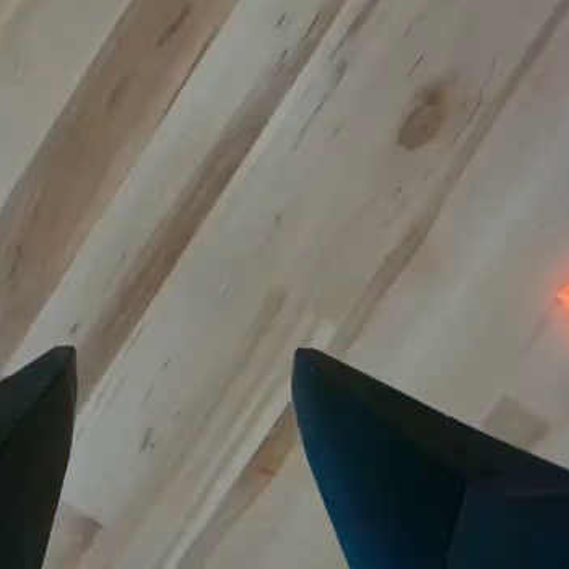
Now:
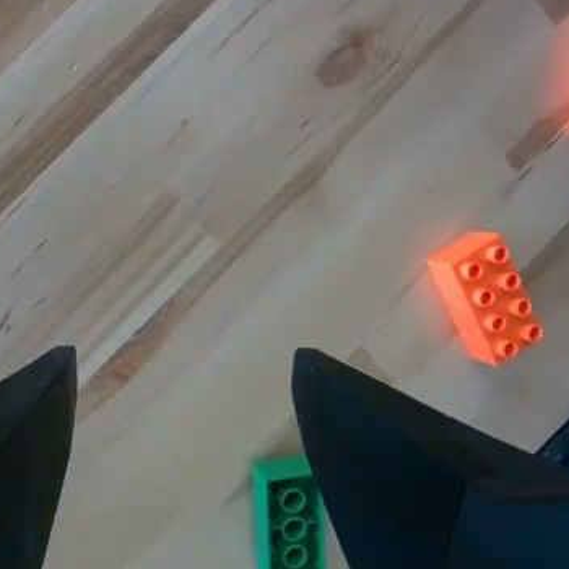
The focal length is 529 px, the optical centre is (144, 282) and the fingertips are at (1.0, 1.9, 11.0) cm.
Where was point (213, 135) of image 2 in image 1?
[309, 223]
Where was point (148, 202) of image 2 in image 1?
[258, 303]
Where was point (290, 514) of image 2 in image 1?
out of view
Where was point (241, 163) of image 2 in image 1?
[341, 243]
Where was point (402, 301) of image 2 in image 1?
[539, 341]
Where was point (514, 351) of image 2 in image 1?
out of view
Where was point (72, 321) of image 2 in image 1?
[211, 426]
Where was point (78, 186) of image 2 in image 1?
[190, 302]
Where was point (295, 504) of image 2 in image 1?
out of view
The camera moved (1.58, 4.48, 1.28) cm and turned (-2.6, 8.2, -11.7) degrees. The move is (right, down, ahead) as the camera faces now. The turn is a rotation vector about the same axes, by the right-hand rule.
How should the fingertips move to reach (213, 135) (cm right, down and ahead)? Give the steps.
In image 1: (309, 223)
Lens distortion: small
With the camera's turn undone = (309, 223) rotated by (2.6, -8.2, 11.7) degrees = (241, 227)
Parallax in y = 227 − 135 = 92 px
Pixels from centre = 227 − 282 = -55 px
Depth = (focal length × move down − pixels from centre × move ahead) / parallax = (529 × 4.48 − (-55) × 1.28) / 92 = (2369.92 − (-70.4)) / 92 = 2440.32 / 92 = 26.5 cm
Right of the camera = (x − centre x) × depth / focal length = (213 − 144) × 26.5 / 529 = 3.5 cm
Down from the camera = (y − centre y) × depth / focal length = (135 − 282) × 26.5 / 529 = -7.4 cm
From the fingertips = (right, down, depth) − fingertips = (3.5, -7.4, 26.5) − (1.0, 1.9, 11.0) = (2.5, -9.3, 15.5) cm
Between the fingers? no
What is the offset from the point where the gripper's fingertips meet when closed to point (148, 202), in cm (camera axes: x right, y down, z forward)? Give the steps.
In image 1: (258, 303)
Lens distortion: small
With the camera's turn undone = (258, 303) rotated by (2.6, -8.2, 11.7) degrees = (177, 294)
Parallax in y = 294 − 202 = 92 px
Pixels from centre = 294 − 282 = 12 px
Depth = (focal length × move down − pixels from centre × move ahead) / parallax = (529 × 4.48 − 12 × 1.28) / 92 = (2369.92 − 15.36) / 92 = 2354.56 / 92 = 25.6 cm
Right of the camera = (x − centre x) × depth / focal length = (148 − 144) × 25.6 / 529 = 0.2 cm
Down from the camera = (y − centre y) × depth / focal length = (202 − 282) × 25.6 / 529 = -3.9 cm
From the fingertips = (right, down, depth) − fingertips = (0.2, -3.9, 25.6) − (1.0, 1.9, 11.0) = (-0.8, -5.8, 14.6) cm
Between the fingers? no
